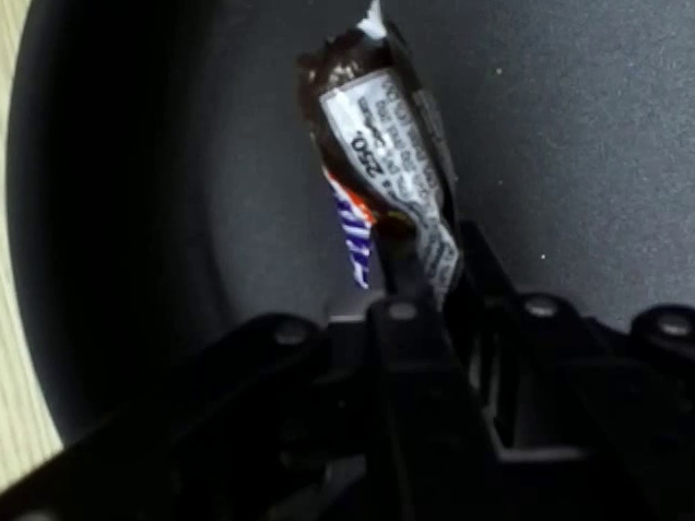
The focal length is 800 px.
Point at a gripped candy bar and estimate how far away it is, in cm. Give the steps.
Pixel: (369, 113)
Opposite edges: (326, 176), (444, 139)
Size in pixels = √((444 − 326)² + (176 − 139)²) = 124 px
True size ≈ 2.5 cm
Depth = focal length × true size / size in pixels = 800 × 2.5 / 124 = 16.1 cm
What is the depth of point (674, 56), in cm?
21.4
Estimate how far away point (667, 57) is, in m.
0.214
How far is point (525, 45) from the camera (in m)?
0.221
